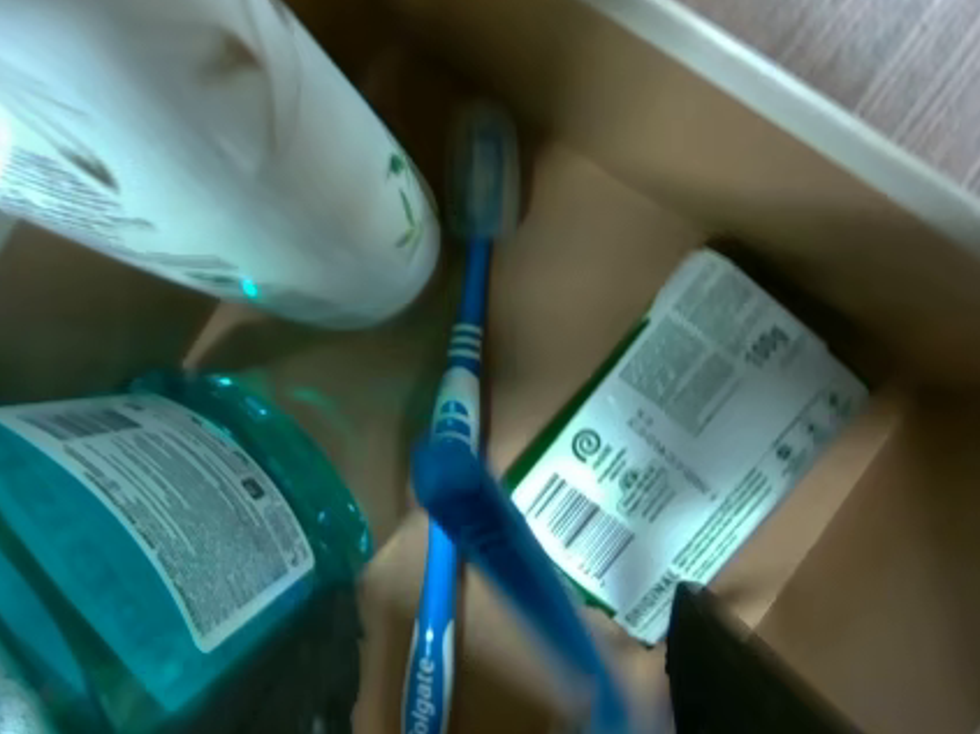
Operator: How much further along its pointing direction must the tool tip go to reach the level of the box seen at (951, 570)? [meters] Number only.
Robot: 0.046
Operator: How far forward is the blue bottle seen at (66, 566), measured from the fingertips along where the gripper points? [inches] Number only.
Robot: 0.6
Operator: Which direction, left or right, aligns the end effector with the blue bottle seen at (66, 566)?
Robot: left
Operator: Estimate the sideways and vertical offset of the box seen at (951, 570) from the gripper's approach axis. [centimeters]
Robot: right: 8.8, down: 3.4
